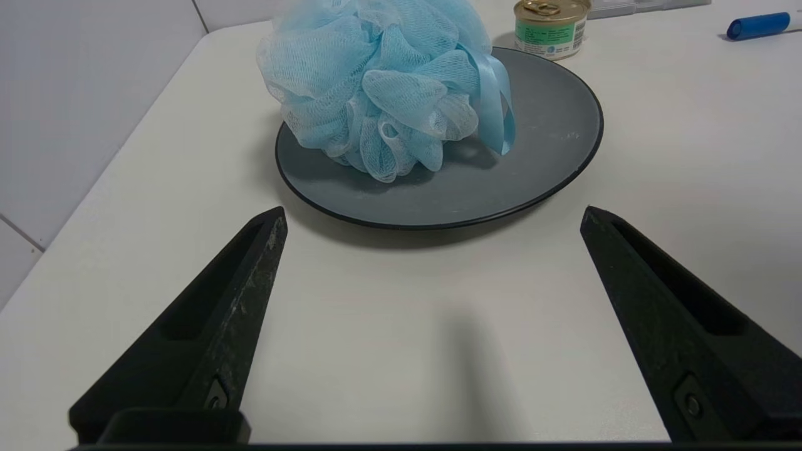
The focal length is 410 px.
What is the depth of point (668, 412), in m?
0.083
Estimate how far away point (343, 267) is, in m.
0.235
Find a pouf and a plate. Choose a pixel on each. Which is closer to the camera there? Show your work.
Pouf: pixel (383, 88), depth ≈ 21.0 cm
Plate: pixel (539, 144), depth ≈ 26.8 cm
Comparison: 21.0 < 26.8
Closer: pouf
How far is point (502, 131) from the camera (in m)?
0.250
